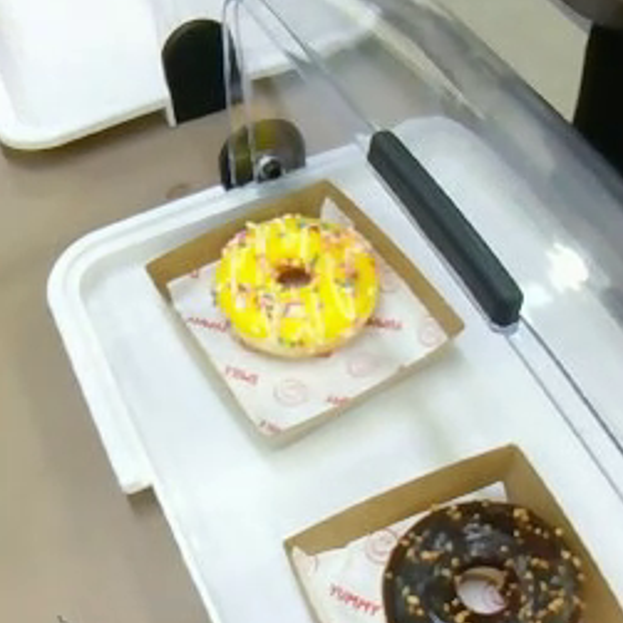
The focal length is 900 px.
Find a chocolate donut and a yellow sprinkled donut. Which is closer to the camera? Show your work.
Chocolate donut: at (500, 544), depth ≈ 41.0 cm
Yellow sprinkled donut: at (296, 279), depth ≈ 50.7 cm
Depths: 41.0 < 50.7
Closer to the camera: chocolate donut
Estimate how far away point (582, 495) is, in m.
0.45
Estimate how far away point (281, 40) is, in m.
0.40
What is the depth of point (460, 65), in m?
0.39
